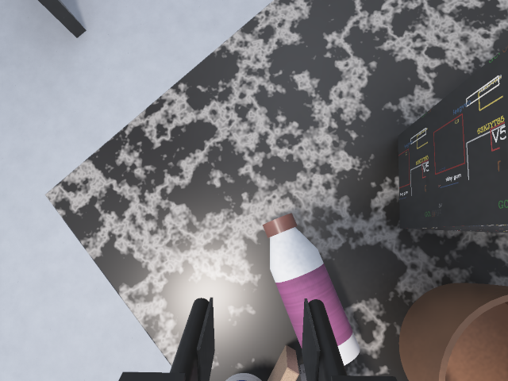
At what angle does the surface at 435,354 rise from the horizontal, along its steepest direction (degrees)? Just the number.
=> 88
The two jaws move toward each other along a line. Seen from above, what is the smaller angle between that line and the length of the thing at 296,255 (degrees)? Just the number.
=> 68
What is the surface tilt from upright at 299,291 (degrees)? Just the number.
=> 74
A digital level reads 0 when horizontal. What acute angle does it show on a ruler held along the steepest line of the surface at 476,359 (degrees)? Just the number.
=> 0
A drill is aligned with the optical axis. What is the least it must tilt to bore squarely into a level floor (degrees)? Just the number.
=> 9
